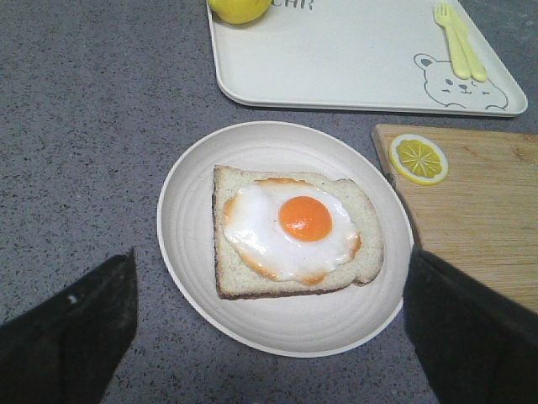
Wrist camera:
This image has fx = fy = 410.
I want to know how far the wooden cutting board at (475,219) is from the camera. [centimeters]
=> 36.9
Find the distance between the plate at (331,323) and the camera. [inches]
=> 11.6
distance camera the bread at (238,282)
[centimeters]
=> 28.6
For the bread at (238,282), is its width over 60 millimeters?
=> Yep
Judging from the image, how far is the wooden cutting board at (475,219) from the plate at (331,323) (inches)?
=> 6.7
